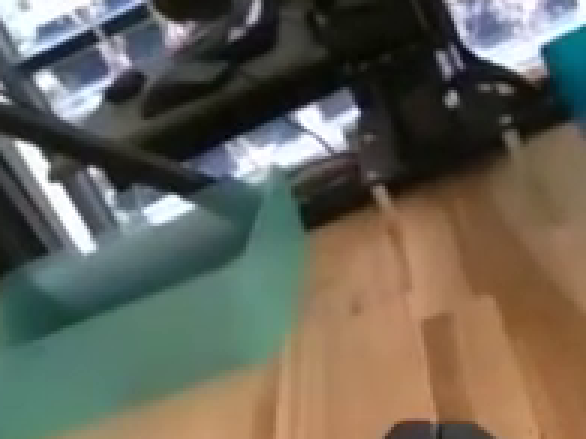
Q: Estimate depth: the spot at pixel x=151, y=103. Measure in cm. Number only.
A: 115.6
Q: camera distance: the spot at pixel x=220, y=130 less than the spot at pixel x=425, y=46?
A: No.
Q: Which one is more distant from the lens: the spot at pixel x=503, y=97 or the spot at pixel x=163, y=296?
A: spot at pixel x=503, y=97
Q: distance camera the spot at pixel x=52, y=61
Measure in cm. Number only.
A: 368.2
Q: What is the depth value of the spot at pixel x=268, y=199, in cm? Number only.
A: 67.5
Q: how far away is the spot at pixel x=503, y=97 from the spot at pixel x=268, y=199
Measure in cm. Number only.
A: 21.2
